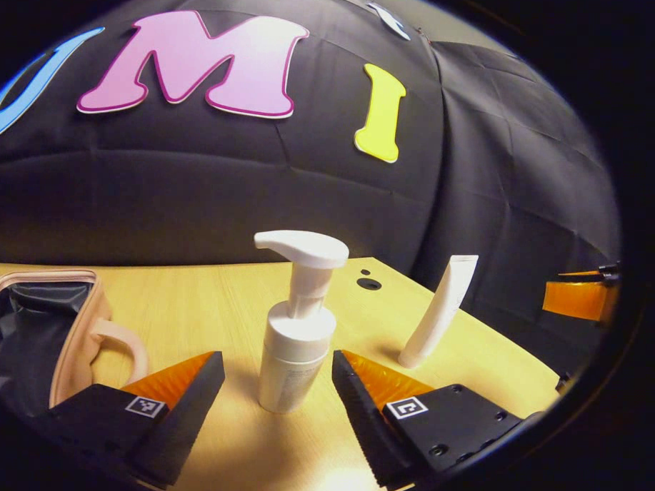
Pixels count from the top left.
dist the wooden table at 223,304 to the white pump bottle at 298,325 - 24.9 cm
depth to the wooden table at 223,304 - 31.1 cm
the white tube at 440,311/point 283,263 farther from lens - Point 283,263
depth to point 258,300 - 34.7 cm
dist the white tube at 440,311 to point 153,359 - 31.6 cm
camera depth of the white pump bottle at 298,325 - 11.2 cm
distance from point 112,148 to point 258,300 - 36.3 cm
